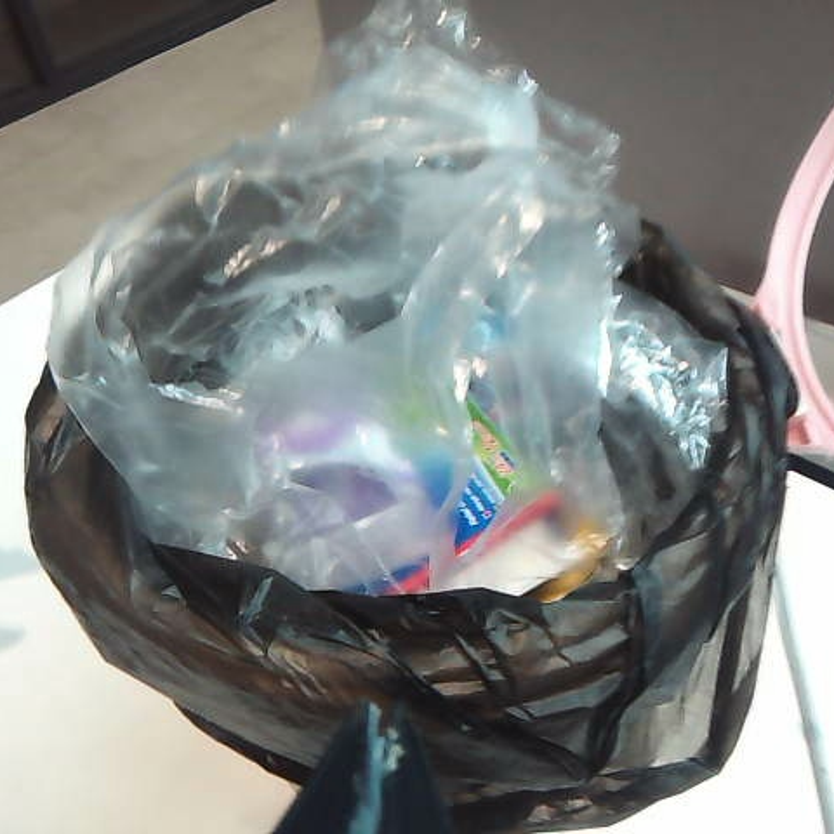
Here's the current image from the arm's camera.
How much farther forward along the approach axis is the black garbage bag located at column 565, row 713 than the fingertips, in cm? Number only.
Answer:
6.9
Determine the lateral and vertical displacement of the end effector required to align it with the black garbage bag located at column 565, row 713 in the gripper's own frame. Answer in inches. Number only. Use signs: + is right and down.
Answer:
1.4, 3.4
